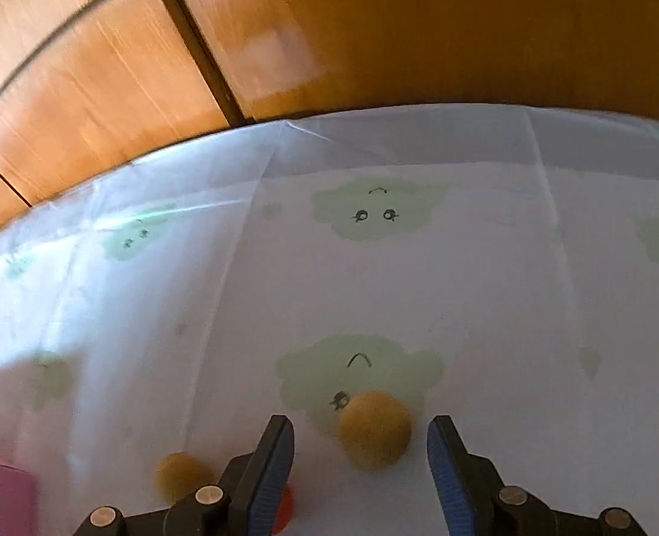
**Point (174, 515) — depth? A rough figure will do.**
6 cm

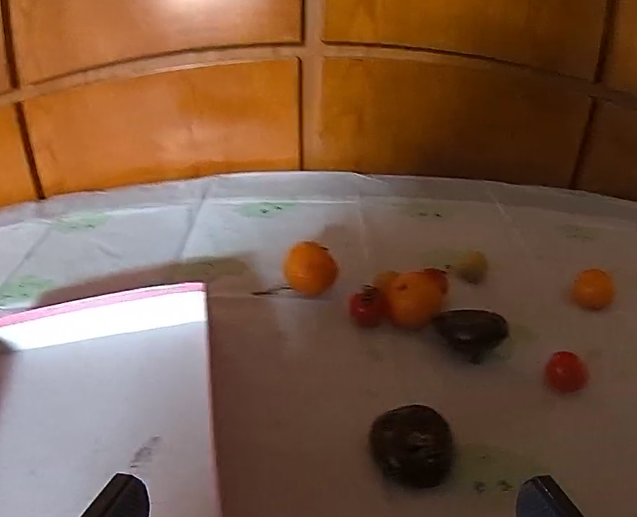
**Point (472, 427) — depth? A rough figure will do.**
23 cm

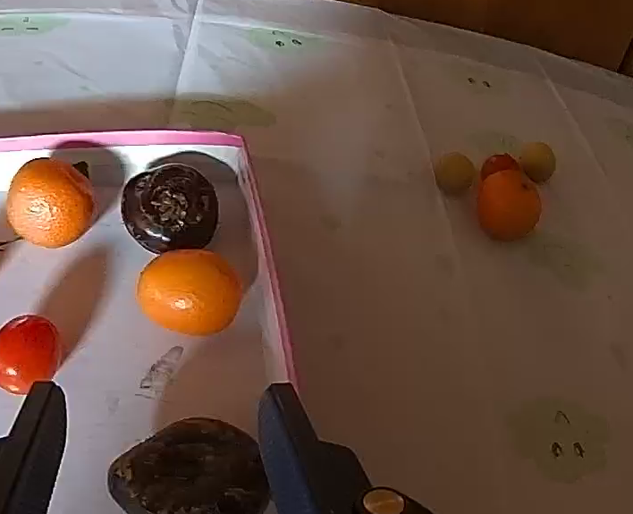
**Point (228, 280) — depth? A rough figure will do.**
20 cm

